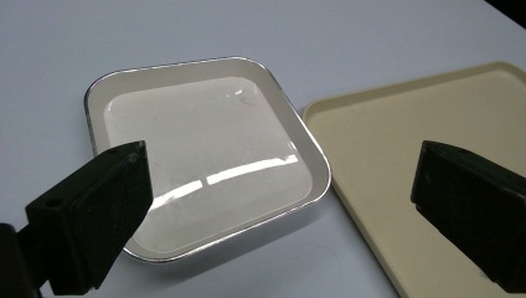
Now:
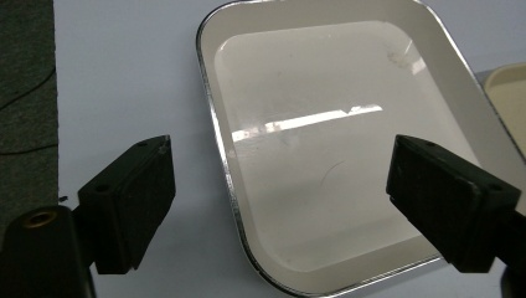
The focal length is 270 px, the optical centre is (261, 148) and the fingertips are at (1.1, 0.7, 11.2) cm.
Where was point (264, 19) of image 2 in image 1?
[143, 82]
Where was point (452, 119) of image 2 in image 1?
[288, 139]
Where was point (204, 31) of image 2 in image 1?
[91, 94]
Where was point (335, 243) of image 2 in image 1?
[194, 229]
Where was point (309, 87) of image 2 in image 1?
[179, 125]
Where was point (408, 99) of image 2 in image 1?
[255, 127]
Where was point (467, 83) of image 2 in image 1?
[291, 114]
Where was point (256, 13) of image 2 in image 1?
[135, 78]
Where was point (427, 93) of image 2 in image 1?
[270, 122]
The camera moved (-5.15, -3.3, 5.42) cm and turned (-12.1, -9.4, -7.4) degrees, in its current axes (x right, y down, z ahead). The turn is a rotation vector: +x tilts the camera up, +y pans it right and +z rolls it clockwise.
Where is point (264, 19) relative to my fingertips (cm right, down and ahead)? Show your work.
Match in image 1: (143, 82)
Lens distortion: small
With the camera's turn undone = (143, 82) rotated by (12.1, 9.4, 7.4) degrees = (199, 10)
Parallax in x = 199 − 264 = -65 px
Pixels from centre = 199 − 261 = -62 px
Depth = (focal length × move right − pixels from centre × move ahead) / parallax = (270 × (-5.15) − (-62) × 5.42) / (-65) = (-1390.5 − (-336.04)) / (-65) = -1054.46 / (-65) = 16.2 cm
Right of the camera = (x − centre x) × depth / focal length = (264 − 261) × 16.2 / 270 = 0.2 cm
Down from the camera = (y − centre y) × depth / focal length = (19 − 148) × 16.2 / 270 = -7.7 cm
Offset = (right, down, depth) − fingertips = (0.2, -7.7, 16.2) − (1.1, 0.7, 11.2) = (-0.9, -8.4, 5.0) cm
Between the fingers? no
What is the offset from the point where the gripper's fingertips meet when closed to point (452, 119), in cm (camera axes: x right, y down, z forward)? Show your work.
Match in image 1: (288, 139)
Lens distortion: small
With the camera's turn undone = (288, 139) rotated by (12.1, 9.4, 7.4) degrees = (340, 86)
Parallax in x = 340 − 452 = -112 px
Pixels from centre = 340 − 261 = 79 px
Depth = (focal length × move right − pixels from centre × move ahead) / parallax = (270 × (-5.15) − 79 × 5.42) / (-112) = (-1390.5 − 428.18) / (-112) = -1818.68 / (-112) = 16.2 cm
Right of the camera = (x − centre x) × depth / focal length = (452 − 261) × 16.2 / 270 = 11.5 cm
Down from the camera = (y − centre y) × depth / focal length = (119 − 148) × 16.2 / 270 = -1.7 cm
Offset = (right, down, depth) − fingertips = (11.5, -1.7, 16.2) − (1.1, 0.7, 11.2) = (10.4, -2.4, 5.0) cm
Between the fingers? no
